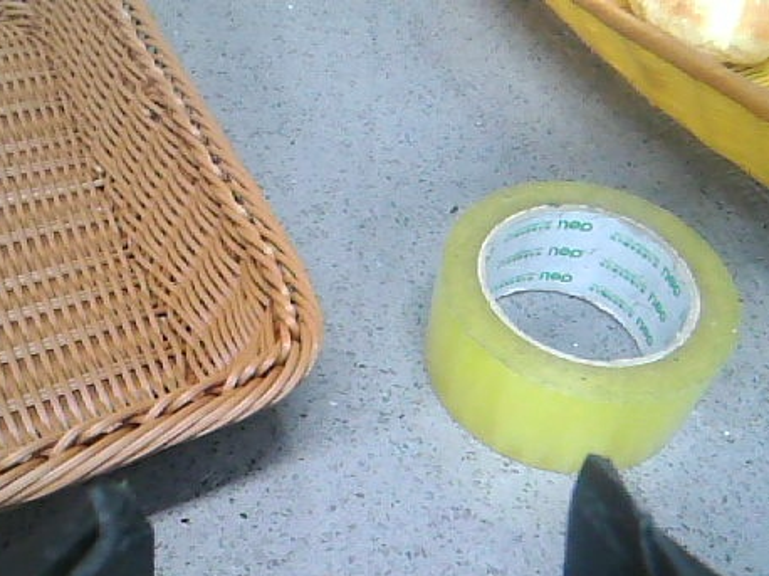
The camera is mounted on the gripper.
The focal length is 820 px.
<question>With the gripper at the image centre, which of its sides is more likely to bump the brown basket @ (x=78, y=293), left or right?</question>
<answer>left</answer>
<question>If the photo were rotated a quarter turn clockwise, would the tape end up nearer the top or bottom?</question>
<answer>bottom</answer>
